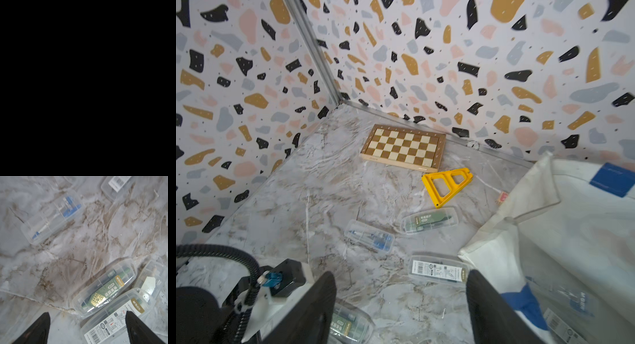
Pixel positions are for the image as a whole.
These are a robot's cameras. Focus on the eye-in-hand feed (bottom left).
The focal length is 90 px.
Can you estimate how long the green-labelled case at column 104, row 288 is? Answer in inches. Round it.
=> approx. 6 in
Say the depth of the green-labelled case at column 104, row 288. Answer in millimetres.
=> approx. 173 mm
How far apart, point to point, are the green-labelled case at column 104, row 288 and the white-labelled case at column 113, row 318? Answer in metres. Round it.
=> approx. 0.05 m
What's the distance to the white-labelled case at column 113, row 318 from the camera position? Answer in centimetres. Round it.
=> approx. 16 cm
